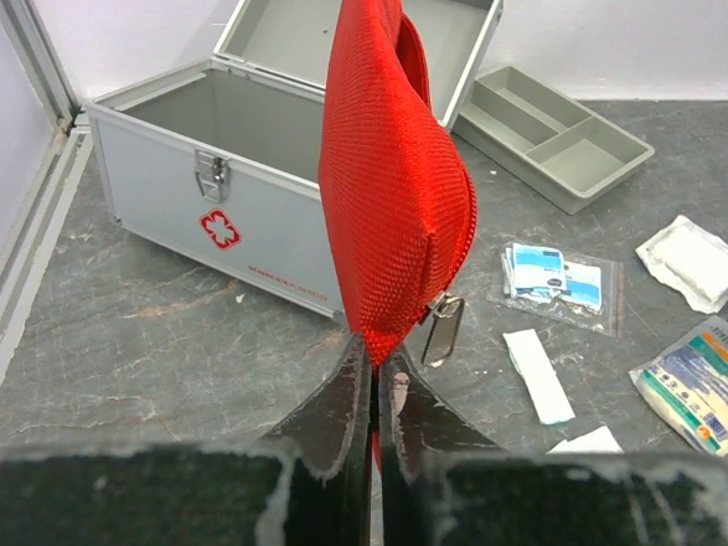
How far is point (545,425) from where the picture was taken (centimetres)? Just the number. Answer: 42.4
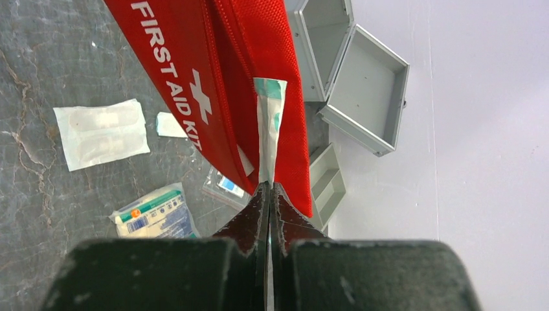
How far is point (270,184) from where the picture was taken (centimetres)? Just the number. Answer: 13.6
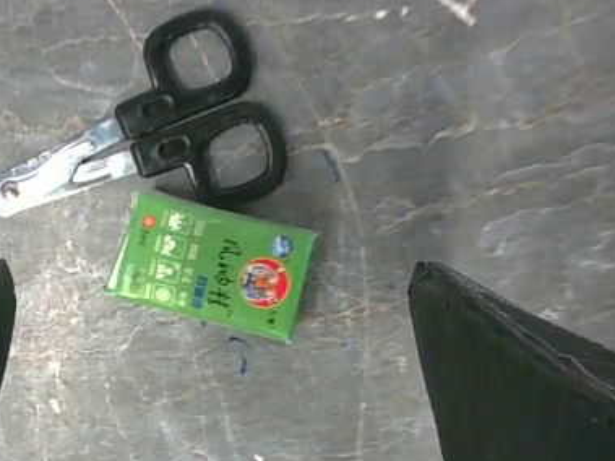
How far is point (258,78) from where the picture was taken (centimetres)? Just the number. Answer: 22.3
